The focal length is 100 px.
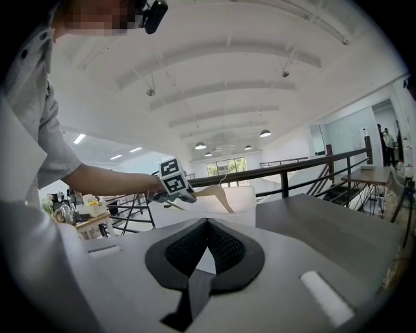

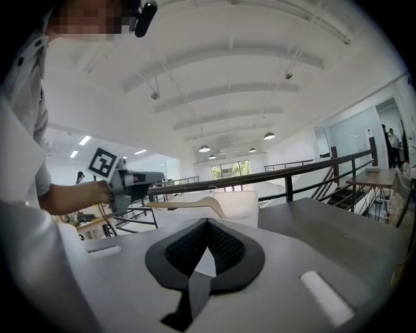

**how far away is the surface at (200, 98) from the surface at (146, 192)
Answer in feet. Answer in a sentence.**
I'd say 12.3 feet.

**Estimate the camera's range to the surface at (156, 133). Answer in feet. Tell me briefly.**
Somewhere near 11.6 feet.

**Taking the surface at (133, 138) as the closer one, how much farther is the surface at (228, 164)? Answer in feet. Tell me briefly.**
Around 15.8 feet deeper.

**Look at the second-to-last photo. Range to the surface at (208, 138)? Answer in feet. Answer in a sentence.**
I'd estimate 21.2 feet.

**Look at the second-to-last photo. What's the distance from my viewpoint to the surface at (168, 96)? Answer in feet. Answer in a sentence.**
The depth is 9.2 feet.

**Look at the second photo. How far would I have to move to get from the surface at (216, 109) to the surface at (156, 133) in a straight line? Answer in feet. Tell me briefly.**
roughly 8.9 feet

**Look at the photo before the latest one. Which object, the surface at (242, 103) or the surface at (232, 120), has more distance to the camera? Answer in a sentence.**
The surface at (232, 120) is deeper.

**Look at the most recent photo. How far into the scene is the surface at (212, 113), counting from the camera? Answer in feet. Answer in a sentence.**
The camera is 13.3 feet from the surface at (212, 113).

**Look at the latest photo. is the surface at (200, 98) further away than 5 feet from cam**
yes

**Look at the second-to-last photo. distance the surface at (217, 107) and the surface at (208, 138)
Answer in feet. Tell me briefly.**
About 8.8 feet.

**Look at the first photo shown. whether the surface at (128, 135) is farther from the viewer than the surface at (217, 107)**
no

